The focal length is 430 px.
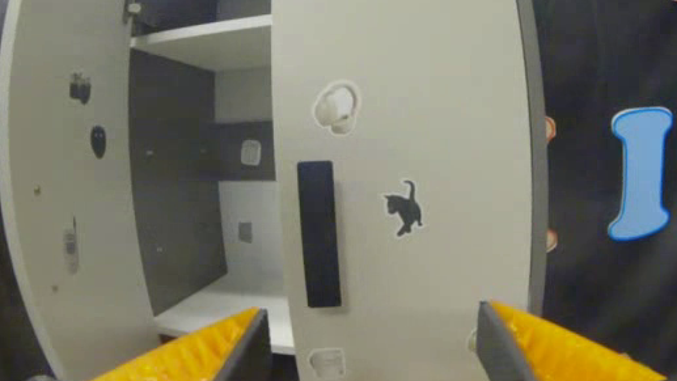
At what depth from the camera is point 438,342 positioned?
0.43 metres

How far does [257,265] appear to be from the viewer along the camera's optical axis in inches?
32.07

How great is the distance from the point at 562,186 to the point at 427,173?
1.707 feet

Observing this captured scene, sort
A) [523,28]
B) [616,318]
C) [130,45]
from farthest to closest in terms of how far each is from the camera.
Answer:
[616,318] → [130,45] → [523,28]

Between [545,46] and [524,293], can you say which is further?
[545,46]

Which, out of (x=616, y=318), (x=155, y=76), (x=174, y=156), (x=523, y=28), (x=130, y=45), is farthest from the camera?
(x=616, y=318)

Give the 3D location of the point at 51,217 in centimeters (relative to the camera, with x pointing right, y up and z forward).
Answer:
(-29.8, -4.3, 36.4)

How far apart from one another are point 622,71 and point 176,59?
85.6cm

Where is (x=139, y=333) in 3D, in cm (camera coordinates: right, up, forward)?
(-27.2, -22.8, 50.1)

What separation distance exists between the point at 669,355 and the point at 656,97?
793mm

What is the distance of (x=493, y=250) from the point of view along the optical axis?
1.368 ft

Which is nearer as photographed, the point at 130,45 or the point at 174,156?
the point at 130,45

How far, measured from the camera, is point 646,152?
0.72m

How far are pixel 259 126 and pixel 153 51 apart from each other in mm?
274

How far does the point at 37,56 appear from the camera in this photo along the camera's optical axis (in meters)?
0.33

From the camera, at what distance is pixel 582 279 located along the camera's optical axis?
2.642 ft

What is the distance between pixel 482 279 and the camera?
0.42 meters

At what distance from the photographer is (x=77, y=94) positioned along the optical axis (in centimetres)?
39.6

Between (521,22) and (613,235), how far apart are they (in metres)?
0.65

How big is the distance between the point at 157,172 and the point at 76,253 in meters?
0.22

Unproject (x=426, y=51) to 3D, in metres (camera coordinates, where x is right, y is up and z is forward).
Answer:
(0.084, 0.150, 0.374)

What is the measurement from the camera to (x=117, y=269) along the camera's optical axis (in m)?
0.47

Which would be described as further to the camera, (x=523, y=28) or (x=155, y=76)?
(x=155, y=76)
